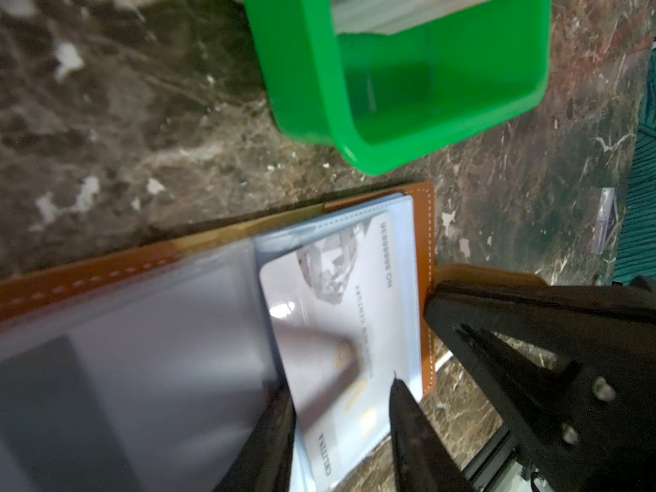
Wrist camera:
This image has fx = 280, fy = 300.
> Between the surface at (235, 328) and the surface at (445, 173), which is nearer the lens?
the surface at (235, 328)
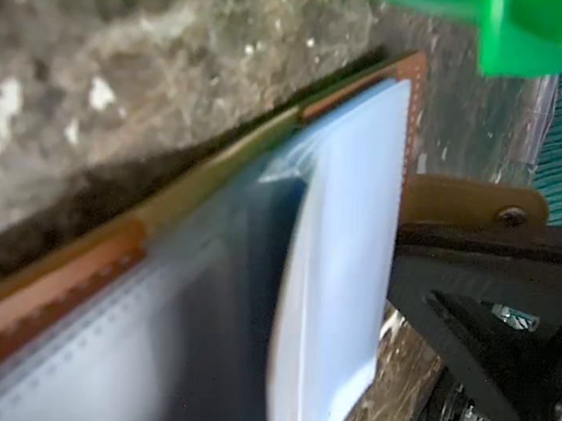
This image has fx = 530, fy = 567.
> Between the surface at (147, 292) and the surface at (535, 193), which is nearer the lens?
the surface at (147, 292)
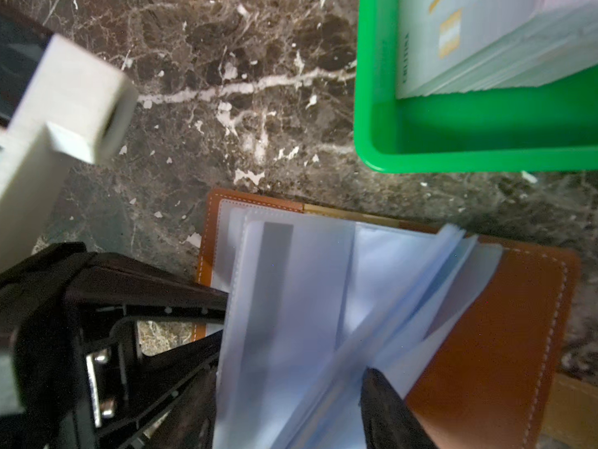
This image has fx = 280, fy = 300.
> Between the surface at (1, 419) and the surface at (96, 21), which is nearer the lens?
the surface at (1, 419)
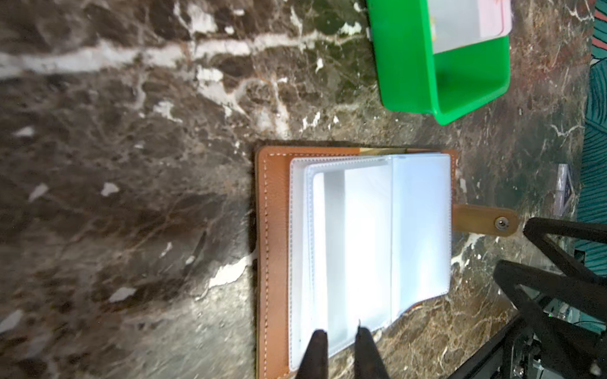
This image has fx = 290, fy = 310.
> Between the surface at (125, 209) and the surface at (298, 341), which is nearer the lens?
the surface at (125, 209)
